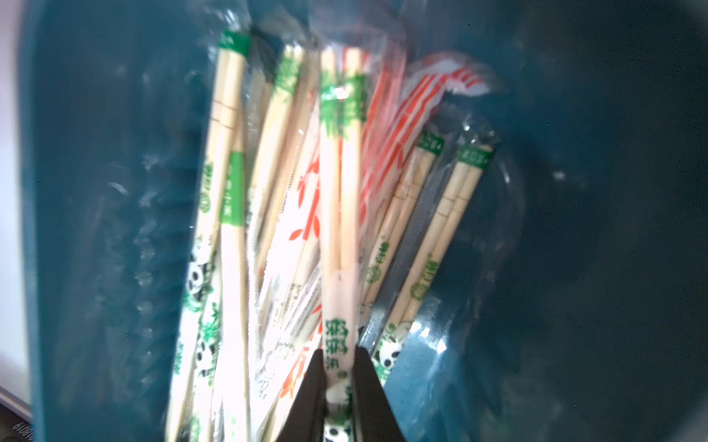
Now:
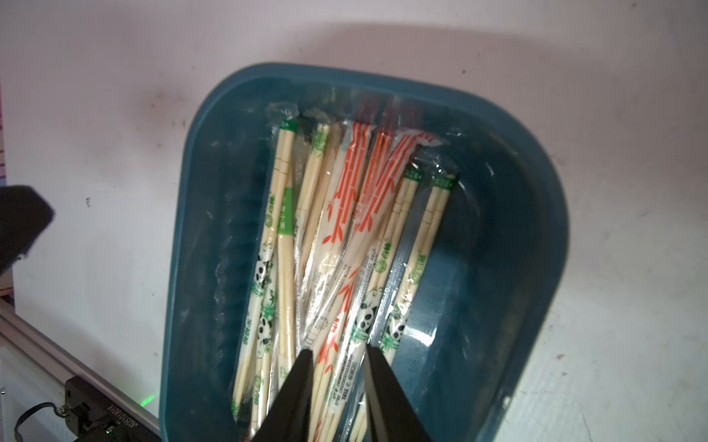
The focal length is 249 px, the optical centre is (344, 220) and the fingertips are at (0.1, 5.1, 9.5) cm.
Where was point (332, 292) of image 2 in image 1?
[301, 310]
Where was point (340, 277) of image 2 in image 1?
[315, 290]
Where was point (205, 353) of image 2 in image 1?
[129, 379]
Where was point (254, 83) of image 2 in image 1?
out of view
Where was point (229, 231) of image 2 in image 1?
[153, 213]
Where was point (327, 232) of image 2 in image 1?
[296, 224]
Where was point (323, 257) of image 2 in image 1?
[291, 259]
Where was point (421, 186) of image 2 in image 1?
[439, 162]
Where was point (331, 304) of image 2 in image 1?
[300, 326]
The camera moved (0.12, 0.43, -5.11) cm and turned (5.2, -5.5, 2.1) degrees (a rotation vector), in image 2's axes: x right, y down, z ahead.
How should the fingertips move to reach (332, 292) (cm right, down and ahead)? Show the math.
Same point in image 1: (301, 310)
Lens distortion: small
Without the rotation = (301, 310) rotated by (-5.2, 5.5, -2.1) degrees = (328, 336)
Parallax in y = 336 - 292 = 44 px
Pixels from centre = 336 - 220 = 116 px
Depth = (focal length * move down - pixels from centre * move ahead) / parallax = (249 * 0.43 - 116 * (-5.11)) / 44 = (107.07 - (-592.76)) / 44 = 699.83 / 44 = 15.9 cm
Right of the camera ~ -0.8 cm
Down from the camera ~ 4.3 cm
Offset = (right, down, depth) - fingertips = (-0.8, 4.3, 15.9) - (0.1, 5.1, 9.5) = (-0.9, -0.8, 6.4) cm
Between the fingers? no
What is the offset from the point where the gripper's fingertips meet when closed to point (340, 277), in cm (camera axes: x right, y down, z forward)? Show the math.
Same point in image 1: (315, 290)
Lens distortion: small
Without the rotation = (315, 290) rotated by (-5.2, 5.5, -2.1) degrees = (342, 315)
Parallax in y = 315 - 277 = 38 px
Pixels from centre = 315 - 220 = 95 px
Depth = (focal length * move down - pixels from centre * move ahead) / parallax = (249 * 0.43 - 95 * (-5.11)) / 38 = (107.07 - (-485.45)) / 38 = 592.52 / 38 = 15.6 cm
Right of the camera ~ -0.3 cm
Down from the camera ~ 3.3 cm
Offset = (right, down, depth) - fingertips = (-0.3, 3.3, 15.6) - (0.1, 5.1, 9.5) = (-0.4, -1.8, 6.1) cm
Between the fingers? no
